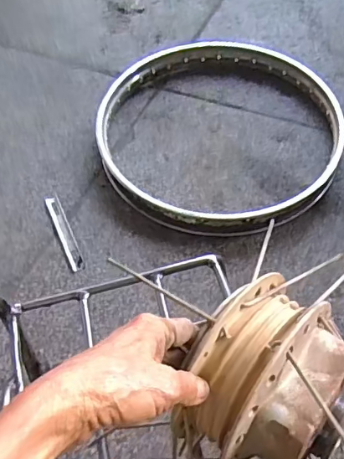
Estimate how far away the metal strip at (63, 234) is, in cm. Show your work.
Endpoints: (49, 197), (79, 271)
Actual size ≈ 13.3 cm
Size in pixels = √((79 − 49)² + (271 − 197)²) = 80 px
Focal length ≈ 480 px
Depth = focal length × actual size / size in pixels = 480 × 13.3 / 80 = 79.8 cm
